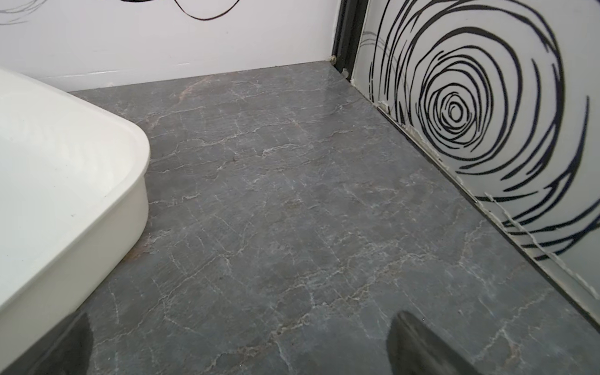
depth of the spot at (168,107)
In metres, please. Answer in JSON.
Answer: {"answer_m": 0.358}
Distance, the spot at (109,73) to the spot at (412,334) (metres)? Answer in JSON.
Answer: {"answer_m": 0.479}
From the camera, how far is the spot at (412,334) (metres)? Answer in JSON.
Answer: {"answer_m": 0.096}
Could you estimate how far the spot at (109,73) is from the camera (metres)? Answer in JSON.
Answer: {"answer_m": 0.404}
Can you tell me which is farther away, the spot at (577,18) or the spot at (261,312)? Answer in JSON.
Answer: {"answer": "spot at (577,18)"}
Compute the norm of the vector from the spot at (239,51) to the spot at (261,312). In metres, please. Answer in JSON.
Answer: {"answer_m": 0.378}
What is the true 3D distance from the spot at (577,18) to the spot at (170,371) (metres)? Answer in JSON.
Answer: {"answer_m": 0.357}
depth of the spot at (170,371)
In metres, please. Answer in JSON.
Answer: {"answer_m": 0.179}
